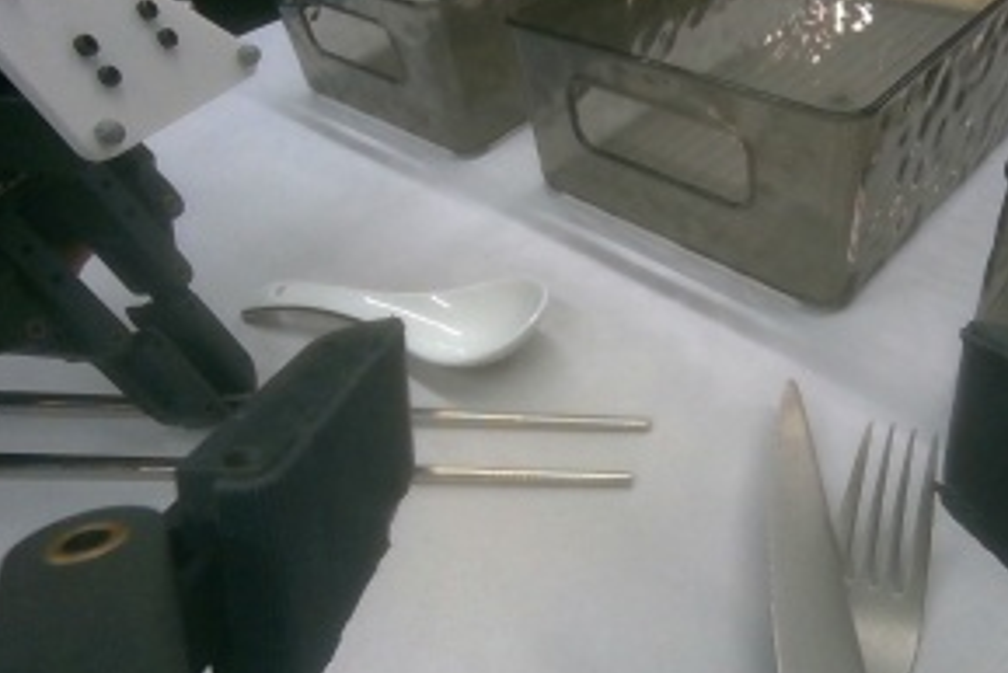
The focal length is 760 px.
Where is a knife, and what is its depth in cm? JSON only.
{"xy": [817, 650], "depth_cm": 16.9}
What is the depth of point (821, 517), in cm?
20.0
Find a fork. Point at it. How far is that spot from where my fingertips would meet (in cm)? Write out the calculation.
Where the fingertips would meet: at (669, 355), depth ≈ 11.2 cm
Fork: at (884, 535), depth ≈ 20.0 cm
Ahead = object depth - fingertip depth = 20.0 - 11.2 = 8.8 cm
Right of the fingertips ≈ 6.4 cm
Down from the fingertips ≈ 5.3 cm
Total distance = √(ahead² + right² + down²) = √(8.8² + 6.4² + 5.3²) = 12.1 cm
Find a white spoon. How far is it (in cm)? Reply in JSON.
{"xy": [469, 322], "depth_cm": 27.4}
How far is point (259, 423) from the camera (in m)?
0.071
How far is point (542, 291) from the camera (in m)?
0.264
